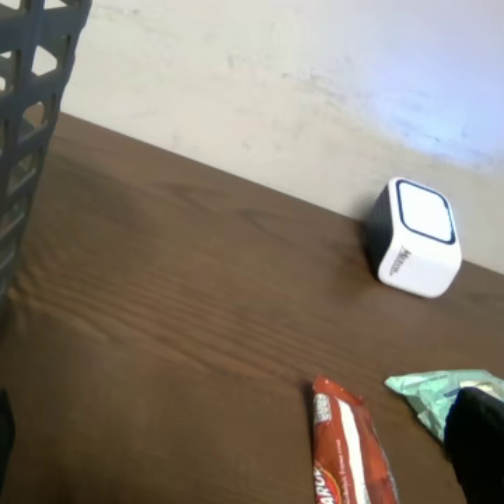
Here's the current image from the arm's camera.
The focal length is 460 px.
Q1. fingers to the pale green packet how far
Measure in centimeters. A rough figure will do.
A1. 32 centimeters.

